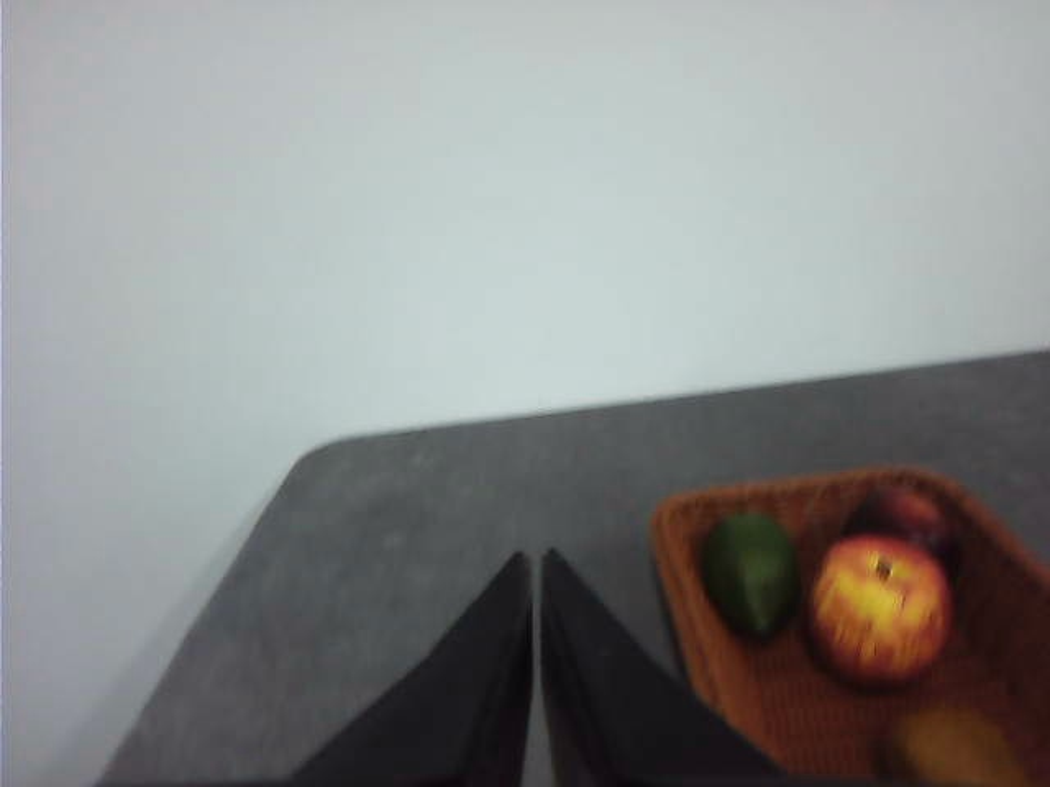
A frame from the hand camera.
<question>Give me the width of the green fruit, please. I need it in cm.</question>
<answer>The green fruit: about 5cm.</answer>
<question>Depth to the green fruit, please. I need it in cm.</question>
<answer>The depth is 43cm.</answer>
